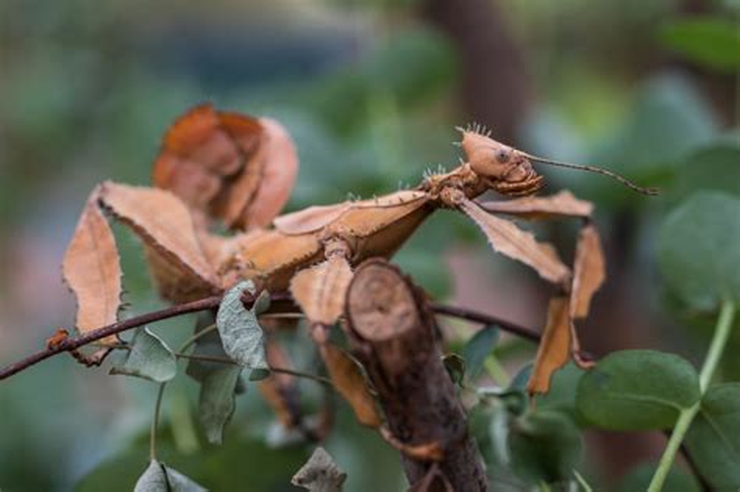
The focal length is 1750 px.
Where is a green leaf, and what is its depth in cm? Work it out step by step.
Position in the image: (214, 383)
Edges: (206, 317), (220, 442)
Apparent span = sqrt((220 - 206)^2 + (442 - 317)^2) = 126 px
Actual span ≈ 1.9 cm
Distance = focal length * actual span / apparent span = 1750 * 1.9 / 126 = 26.4 cm
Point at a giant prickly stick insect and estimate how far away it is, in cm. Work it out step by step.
Position in the image: (313, 236)
Edges: (83, 217), (598, 241)
Apparent span = sqrt((598 - 83)^2 + (241 - 217)^2) = 516 px
Actual span ≈ 9.0 cm
Distance = focal length * actual span / apparent span = 1750 * 9.0 / 516 = 30.5 cm
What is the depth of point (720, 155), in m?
0.313
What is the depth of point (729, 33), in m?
0.333
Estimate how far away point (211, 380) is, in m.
0.263
